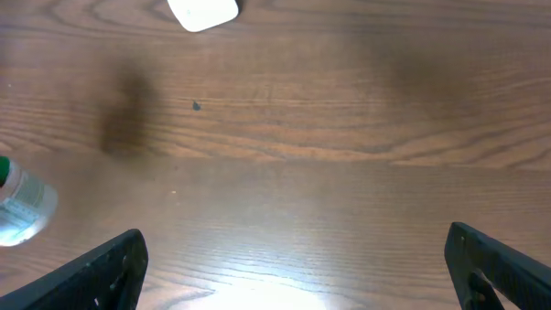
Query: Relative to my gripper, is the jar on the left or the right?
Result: Left.
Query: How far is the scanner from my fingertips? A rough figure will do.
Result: 42 cm.
